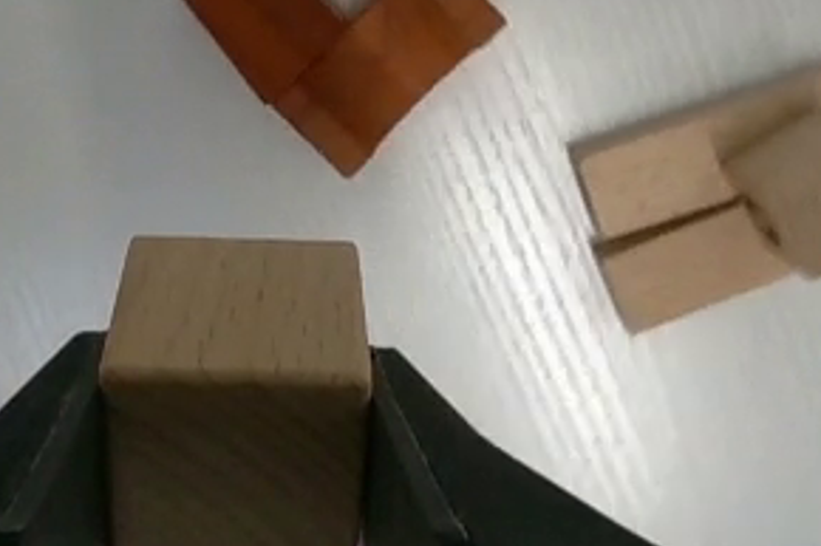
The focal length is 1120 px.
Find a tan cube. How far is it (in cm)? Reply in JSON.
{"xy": [239, 372], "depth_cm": 12.0}
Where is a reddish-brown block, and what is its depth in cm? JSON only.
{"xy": [250, 1], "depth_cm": 30.3}
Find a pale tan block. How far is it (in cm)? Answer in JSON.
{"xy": [816, 179], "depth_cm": 27.3}
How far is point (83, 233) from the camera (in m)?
0.34
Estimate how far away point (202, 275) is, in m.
0.14
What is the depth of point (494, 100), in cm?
32.1
